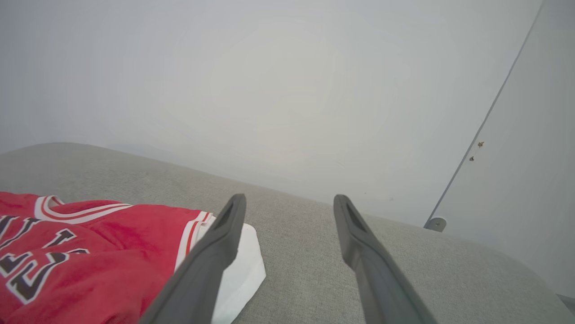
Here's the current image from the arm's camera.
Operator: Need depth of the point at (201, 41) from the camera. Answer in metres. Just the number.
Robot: 0.466
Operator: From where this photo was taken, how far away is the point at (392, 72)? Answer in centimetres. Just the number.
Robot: 42.5
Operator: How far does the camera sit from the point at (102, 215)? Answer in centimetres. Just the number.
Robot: 25.1
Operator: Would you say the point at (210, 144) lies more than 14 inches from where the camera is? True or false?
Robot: True
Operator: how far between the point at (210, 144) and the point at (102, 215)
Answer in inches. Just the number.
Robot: 13.3
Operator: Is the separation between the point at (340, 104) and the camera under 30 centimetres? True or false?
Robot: False
